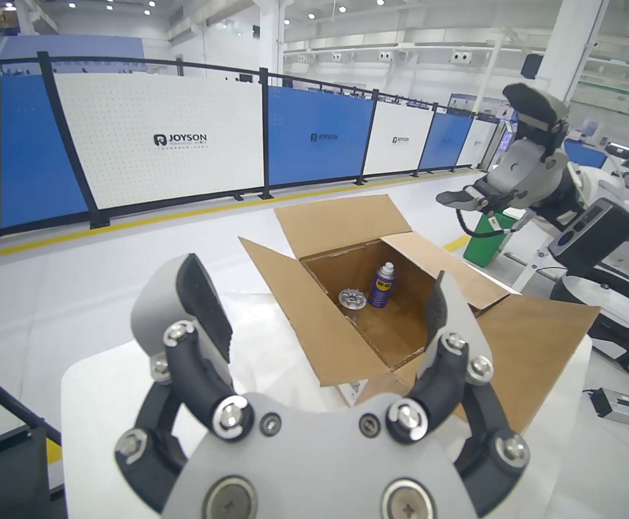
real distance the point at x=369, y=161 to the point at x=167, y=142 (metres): 2.49
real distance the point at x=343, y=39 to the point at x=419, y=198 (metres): 8.39
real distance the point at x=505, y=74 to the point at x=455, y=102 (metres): 1.46
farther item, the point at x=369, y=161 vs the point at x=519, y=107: point at x=369, y=161
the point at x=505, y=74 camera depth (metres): 6.12
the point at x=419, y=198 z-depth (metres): 3.23
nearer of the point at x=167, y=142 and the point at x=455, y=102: point at x=167, y=142
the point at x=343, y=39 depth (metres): 7.90
